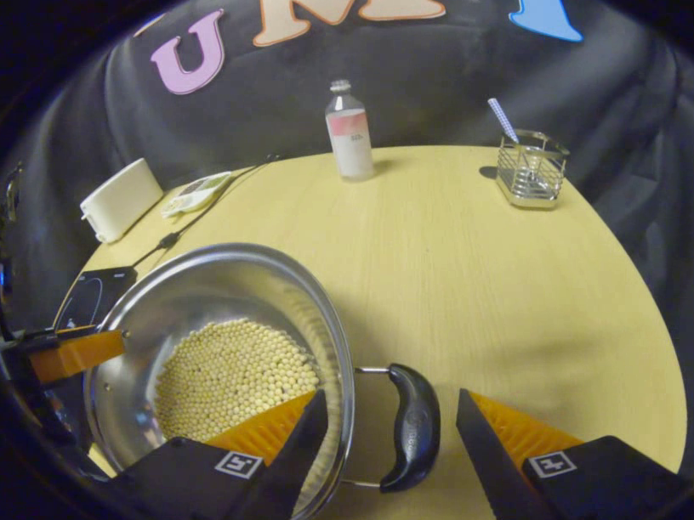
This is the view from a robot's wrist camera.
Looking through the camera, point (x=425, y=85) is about 42.4 cm away.
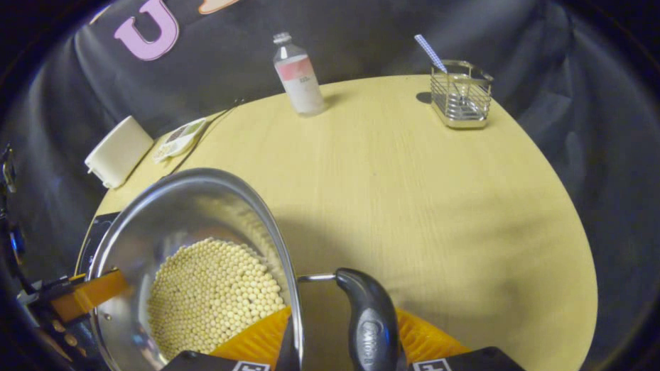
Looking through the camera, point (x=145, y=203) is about 18.7 cm away.
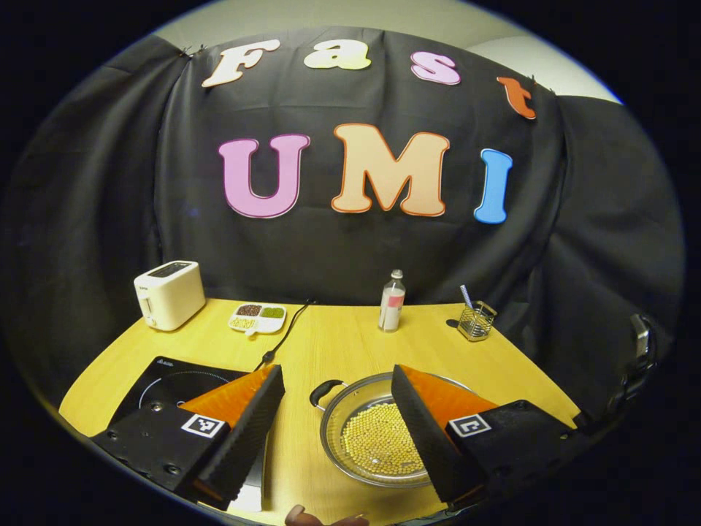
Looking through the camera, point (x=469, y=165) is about 62.6 cm away.
